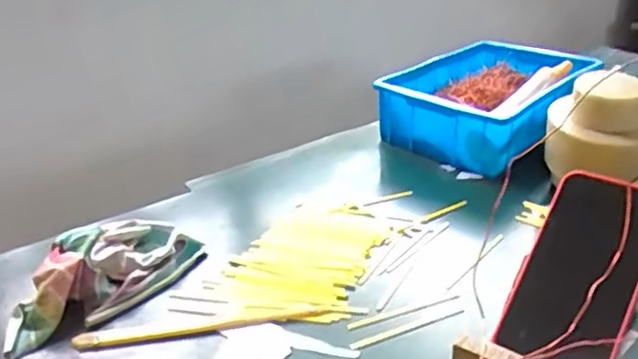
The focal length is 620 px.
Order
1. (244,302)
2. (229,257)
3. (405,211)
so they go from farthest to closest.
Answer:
1. (405,211)
2. (229,257)
3. (244,302)

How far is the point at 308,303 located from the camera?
1.786 ft

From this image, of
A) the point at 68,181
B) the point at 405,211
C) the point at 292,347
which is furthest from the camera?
the point at 68,181

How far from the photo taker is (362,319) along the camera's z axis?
53.5cm

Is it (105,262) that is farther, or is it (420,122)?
(420,122)

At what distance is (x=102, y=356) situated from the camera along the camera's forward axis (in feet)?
1.642

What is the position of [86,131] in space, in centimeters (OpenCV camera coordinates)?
(-50.5, -10.5, 134.6)

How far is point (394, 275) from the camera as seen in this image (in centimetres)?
58.9

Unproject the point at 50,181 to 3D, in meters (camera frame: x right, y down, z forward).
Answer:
(-0.582, 0.005, 1.341)

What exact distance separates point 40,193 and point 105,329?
0.917m

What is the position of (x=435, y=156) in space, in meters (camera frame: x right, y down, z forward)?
(0.153, -0.031, 0.818)

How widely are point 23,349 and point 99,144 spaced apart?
3.028ft

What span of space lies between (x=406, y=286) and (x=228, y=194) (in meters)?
0.286

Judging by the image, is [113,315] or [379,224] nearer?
[113,315]

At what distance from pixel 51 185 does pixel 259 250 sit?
896mm

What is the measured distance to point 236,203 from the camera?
0.769 meters

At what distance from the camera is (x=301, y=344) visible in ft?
1.664

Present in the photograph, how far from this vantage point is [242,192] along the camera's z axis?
0.777m

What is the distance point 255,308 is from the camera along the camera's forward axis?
0.544 m

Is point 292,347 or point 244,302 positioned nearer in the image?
point 292,347

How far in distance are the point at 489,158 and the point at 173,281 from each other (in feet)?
1.302

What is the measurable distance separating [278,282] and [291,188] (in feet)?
0.788

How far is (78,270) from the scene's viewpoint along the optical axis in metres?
0.541
